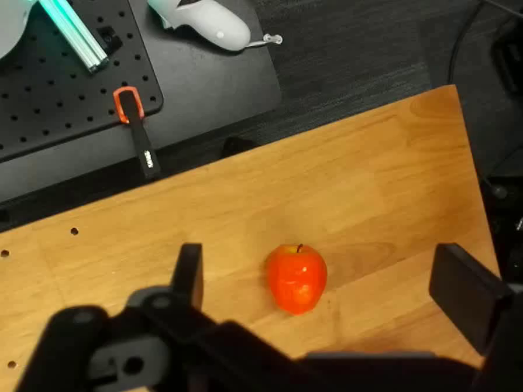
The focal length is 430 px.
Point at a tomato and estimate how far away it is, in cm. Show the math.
Position in the image: (297, 281)
Edge pixels: (295, 244), (295, 315)
Span in the image = 315 - 244 = 71 px
True span ≈ 8.7 cm
Depth = focal length · true span / span in the image = 430 · 8.7 / 71 = 52.7 cm
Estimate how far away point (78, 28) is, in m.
0.470
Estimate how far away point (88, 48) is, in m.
0.477
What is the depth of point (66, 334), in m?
0.099
